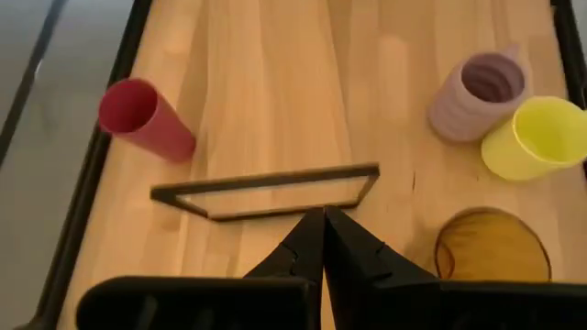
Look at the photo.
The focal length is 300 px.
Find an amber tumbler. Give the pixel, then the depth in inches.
(490, 247), 13.4 inches
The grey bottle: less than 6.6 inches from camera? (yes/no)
No grey bottle in view, so I can't say.
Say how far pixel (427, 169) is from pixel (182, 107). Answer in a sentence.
Pixel (427, 169) and pixel (182, 107) sit about 15.7 inches from each other.
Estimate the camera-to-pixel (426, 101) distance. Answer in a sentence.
From the lens, pixel (426, 101) is about 18.2 inches away.
